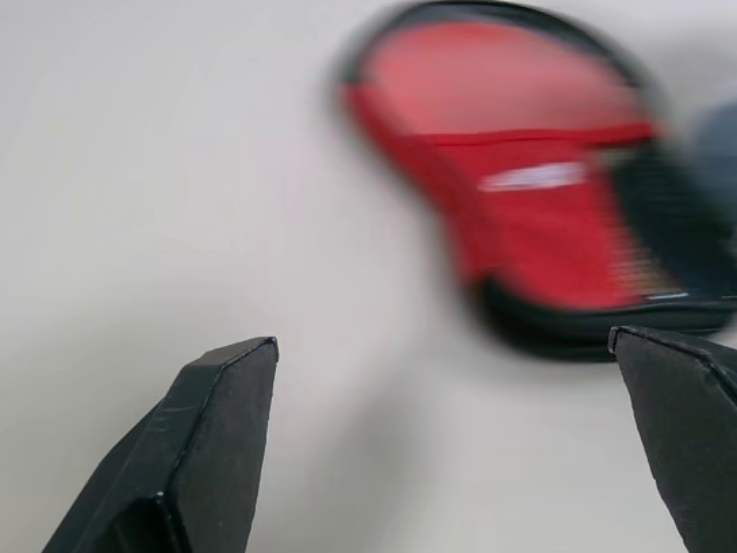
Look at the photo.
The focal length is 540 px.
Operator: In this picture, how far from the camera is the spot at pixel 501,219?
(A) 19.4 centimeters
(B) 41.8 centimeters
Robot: A
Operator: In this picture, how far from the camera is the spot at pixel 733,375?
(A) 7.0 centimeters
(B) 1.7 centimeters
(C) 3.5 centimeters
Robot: A
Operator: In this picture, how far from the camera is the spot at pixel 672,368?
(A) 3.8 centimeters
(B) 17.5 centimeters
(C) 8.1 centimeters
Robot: C
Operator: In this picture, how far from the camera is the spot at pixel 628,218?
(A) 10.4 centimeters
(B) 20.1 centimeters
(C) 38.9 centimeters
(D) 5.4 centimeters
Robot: B
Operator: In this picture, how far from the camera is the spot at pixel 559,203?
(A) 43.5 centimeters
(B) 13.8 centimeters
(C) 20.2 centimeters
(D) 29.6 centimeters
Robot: C
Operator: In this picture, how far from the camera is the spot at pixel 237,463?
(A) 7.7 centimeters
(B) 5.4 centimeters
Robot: A
